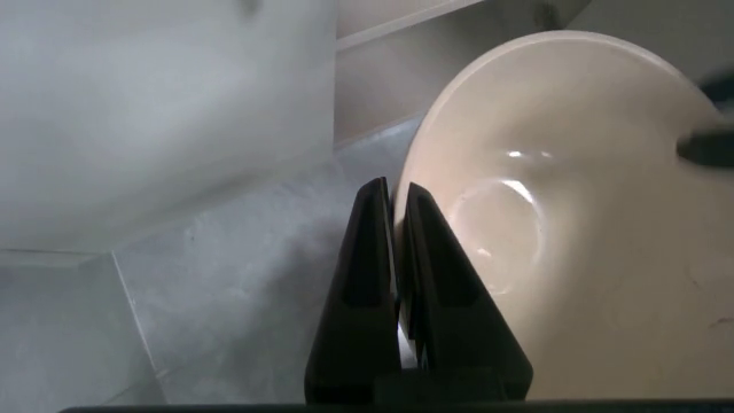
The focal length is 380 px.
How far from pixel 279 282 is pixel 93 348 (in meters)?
0.298

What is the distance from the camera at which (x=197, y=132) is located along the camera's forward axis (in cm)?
35.6

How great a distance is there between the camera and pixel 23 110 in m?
0.231

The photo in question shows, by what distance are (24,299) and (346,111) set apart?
1.680 feet

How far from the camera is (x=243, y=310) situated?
700mm

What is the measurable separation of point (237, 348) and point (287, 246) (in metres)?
0.208

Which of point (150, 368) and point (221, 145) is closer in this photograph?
point (221, 145)

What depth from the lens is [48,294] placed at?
500mm

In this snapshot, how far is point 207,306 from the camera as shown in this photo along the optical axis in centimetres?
69.3

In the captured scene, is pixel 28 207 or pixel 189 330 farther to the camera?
pixel 189 330

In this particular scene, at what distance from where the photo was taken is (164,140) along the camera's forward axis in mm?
343

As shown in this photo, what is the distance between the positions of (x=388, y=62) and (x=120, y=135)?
465 mm

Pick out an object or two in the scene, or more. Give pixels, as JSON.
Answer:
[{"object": "bowl", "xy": [574, 207]}]

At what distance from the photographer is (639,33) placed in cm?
45.9

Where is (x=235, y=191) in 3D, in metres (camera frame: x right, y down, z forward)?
(-0.204, -0.034, 0.588)

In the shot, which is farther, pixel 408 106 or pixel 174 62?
pixel 408 106

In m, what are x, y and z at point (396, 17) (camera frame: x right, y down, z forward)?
(0.029, -0.186, 0.355)

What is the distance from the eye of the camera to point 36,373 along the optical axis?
434 mm
